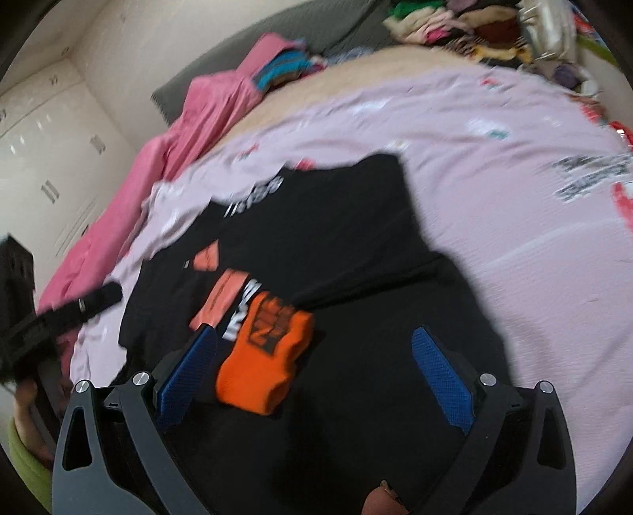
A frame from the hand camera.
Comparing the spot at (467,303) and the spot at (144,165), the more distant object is the spot at (144,165).
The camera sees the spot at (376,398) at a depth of twelve centimetres.
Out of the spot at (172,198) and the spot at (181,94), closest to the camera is the spot at (172,198).
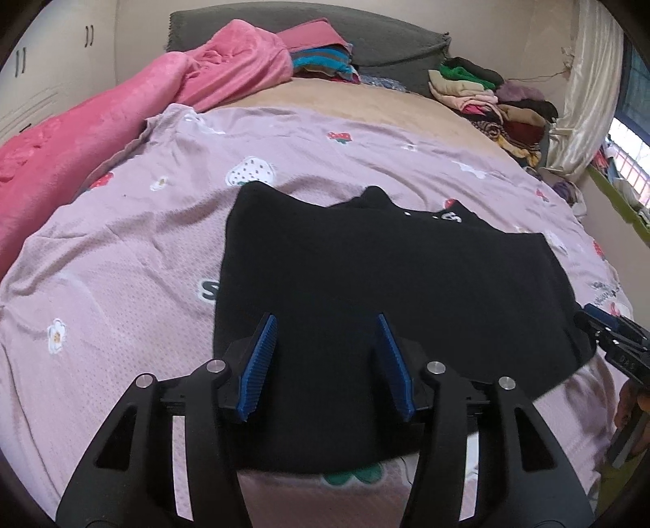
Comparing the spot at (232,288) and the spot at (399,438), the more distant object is the spot at (232,288).
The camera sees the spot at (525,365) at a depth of fifteen centimetres.
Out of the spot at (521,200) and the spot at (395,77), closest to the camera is the spot at (521,200).
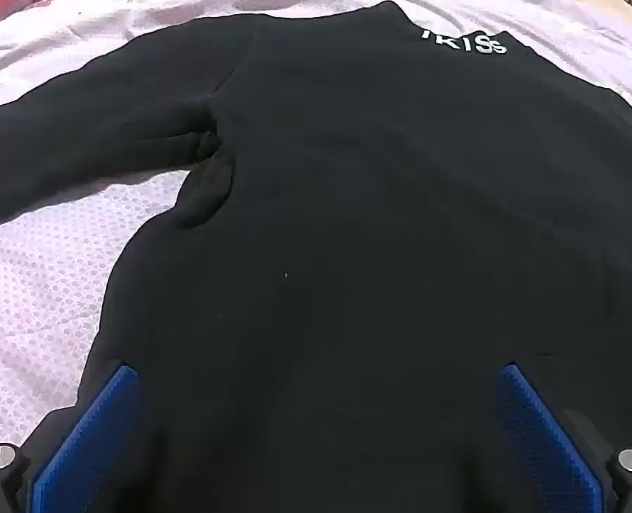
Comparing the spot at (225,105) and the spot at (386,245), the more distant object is the spot at (225,105).
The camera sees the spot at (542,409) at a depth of nine centimetres.
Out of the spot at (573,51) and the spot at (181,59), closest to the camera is the spot at (181,59).
